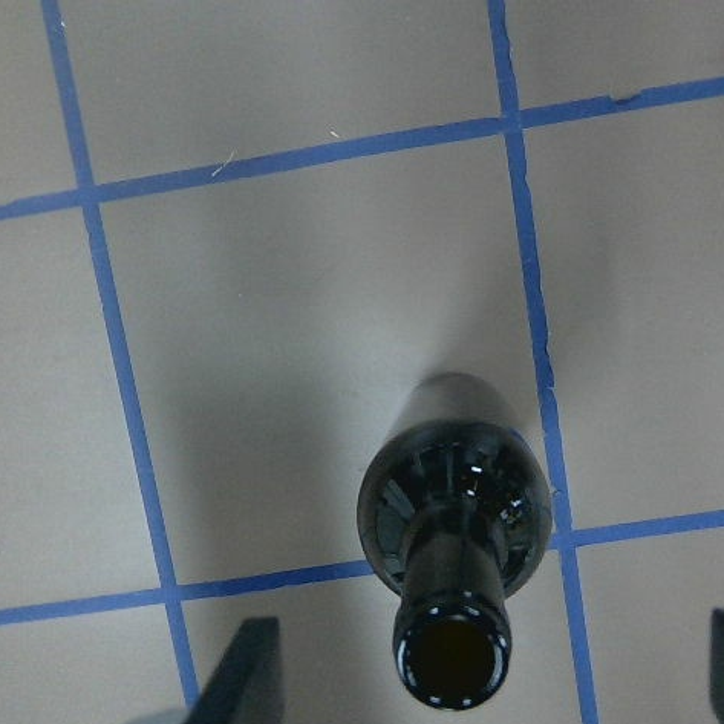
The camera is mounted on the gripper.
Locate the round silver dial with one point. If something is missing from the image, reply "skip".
skip
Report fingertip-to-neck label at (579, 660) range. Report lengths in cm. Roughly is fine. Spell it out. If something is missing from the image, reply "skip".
skip
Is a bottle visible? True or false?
true
